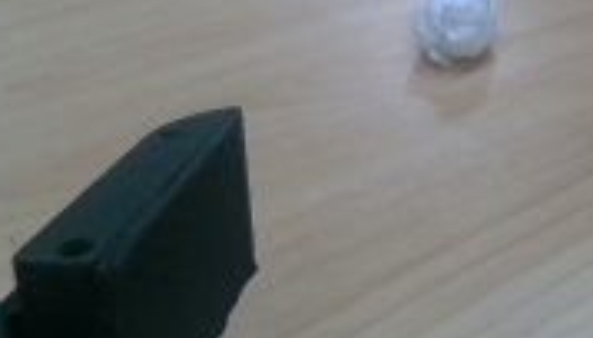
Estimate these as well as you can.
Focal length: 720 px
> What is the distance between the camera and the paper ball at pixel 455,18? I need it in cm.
28 cm
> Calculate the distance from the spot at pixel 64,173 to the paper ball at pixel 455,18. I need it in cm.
16 cm
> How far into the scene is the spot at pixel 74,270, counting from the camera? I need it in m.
0.07 m
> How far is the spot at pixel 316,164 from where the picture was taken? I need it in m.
0.27 m
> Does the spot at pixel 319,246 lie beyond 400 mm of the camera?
No
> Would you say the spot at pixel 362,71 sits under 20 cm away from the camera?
No
